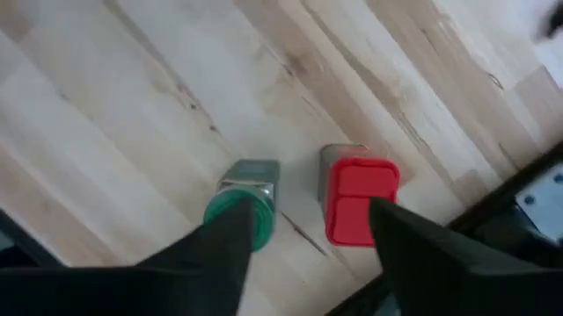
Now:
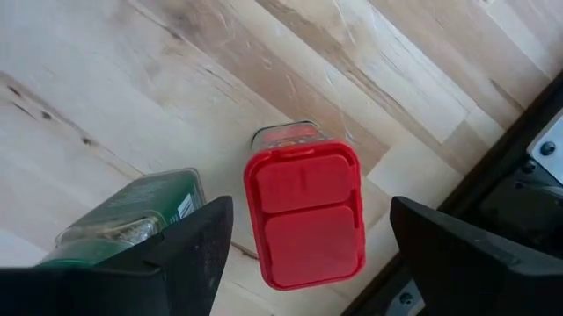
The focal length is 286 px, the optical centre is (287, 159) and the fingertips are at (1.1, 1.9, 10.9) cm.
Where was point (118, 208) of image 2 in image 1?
[246, 174]
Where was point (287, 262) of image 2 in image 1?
[344, 226]
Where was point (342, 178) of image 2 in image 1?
[389, 184]
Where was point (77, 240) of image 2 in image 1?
[237, 183]
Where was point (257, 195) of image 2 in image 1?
[337, 183]
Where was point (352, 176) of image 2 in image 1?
[394, 184]
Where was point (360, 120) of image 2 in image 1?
[398, 152]
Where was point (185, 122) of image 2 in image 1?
[279, 129]
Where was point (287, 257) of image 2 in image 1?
[345, 224]
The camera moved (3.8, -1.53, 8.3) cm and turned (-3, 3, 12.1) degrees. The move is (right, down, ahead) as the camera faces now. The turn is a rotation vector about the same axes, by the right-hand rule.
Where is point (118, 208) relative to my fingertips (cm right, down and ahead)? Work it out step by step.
Match in image 1: (246, 174)
Lens distortion: small
Without the rotation = (246, 174) rotated by (3, -3, -12.1) degrees = (233, 169)
Disparity in x = 233 - 118 = 115 px
Pixels from centre = 233 - 287 = -54 px
Depth = (focal length × move right - pixels from centre × move ahead) / disparity = (286 × 3.8 - (-54) × 8.3) / 115 = (1086.8 - (-448.2)) / 115 = 1535 / 115 = 13.3 cm
Right of the camera = (x - centre x) × depth / focal length = (118 - 287) × 13.3 / 286 = -7.9 cm
Down from the camera = (y - centre y) × depth / focal length = (208 - 159) × 13.3 / 286 = 2.3 cm
Offset = (right, down, depth) - fingertips = (-7.9, 2.3, 13.3) - (1.1, 1.9, 10.9) = (-9.0, 0.4, 2.4) cm
Between the fingers? no
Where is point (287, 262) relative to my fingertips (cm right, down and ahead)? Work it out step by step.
Match in image 1: (344, 226)
Lens distortion: small
Without the rotation = (344, 226) rotated by (3, -3, -12.1) degrees = (339, 198)
Disparity in y = 198 - 262 = -64 px
Pixels from centre = 198 - 159 = 39 px
Depth = (focal length × move down - pixels from centre × move ahead) / disparity = (286 × (-1.53) - 39 × 8.3) / (-64) = (-437.58 - 323.7) / (-64) = -761.28 / (-64) = 11.9 cm
Right of the camera = (x - centre x) × depth / focal length = (287 - 287) × 11.9 / 286 = 0.0 cm
Down from the camera = (y - centre y) × depth / focal length = (262 - 159) × 11.9 / 286 = 4.3 cm
Offset = (right, down, depth) - fingertips = (0.0, 4.3, 11.9) - (1.1, 1.9, 10.9) = (-1.1, 2.4, 1.0) cm
Between the fingers? no
